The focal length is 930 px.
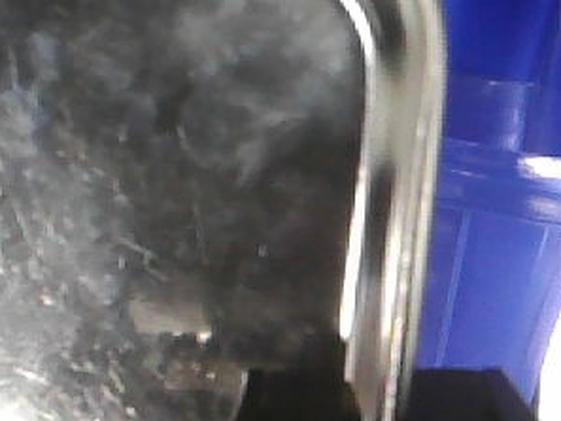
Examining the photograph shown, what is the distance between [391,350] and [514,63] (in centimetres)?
52.0

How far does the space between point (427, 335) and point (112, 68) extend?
0.715ft

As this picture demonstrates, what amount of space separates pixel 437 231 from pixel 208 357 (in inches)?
6.24

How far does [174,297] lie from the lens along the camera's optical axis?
151mm

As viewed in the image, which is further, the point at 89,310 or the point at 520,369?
the point at 520,369

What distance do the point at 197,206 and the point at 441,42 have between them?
46mm

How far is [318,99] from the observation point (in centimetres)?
14.7

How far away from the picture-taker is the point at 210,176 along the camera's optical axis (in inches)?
5.92

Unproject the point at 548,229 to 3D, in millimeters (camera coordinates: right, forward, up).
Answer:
(80, 274, -6)

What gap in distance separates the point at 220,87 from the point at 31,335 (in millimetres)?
51

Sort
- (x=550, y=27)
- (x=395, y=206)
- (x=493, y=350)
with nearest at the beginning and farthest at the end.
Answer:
(x=395, y=206)
(x=493, y=350)
(x=550, y=27)

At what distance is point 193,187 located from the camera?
151 millimetres

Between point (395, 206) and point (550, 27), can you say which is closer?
point (395, 206)

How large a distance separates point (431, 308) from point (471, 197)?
0.07 metres

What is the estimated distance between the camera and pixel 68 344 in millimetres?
156

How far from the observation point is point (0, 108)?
0.515 ft

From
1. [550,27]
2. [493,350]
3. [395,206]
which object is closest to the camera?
[395,206]

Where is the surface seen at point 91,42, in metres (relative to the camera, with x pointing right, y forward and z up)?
(-0.030, 0.153, 0.027)

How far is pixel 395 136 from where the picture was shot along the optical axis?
0.14 metres

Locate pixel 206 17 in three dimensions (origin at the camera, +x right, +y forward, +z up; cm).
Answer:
(-1.2, 14.9, 3.1)

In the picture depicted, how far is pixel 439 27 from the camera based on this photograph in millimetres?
140

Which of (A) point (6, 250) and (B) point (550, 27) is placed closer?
(A) point (6, 250)

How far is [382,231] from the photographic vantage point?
0.14 metres
